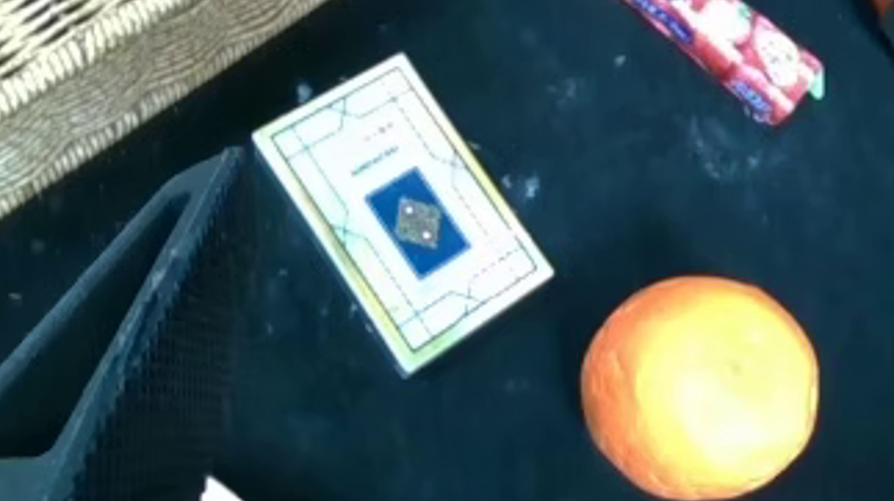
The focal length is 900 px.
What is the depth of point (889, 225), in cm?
35.8
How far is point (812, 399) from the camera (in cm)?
26.7
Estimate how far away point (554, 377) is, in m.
0.312
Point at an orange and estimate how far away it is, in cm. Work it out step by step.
Location: (701, 375)
Endpoints: (582, 388), (817, 388)
Size in pixels = 817 - 582 = 235 px
Real size ~ 7.1 cm
Distance = focal length * real size / size in pixels = 900 * 7.1 / 235 = 27.2 cm
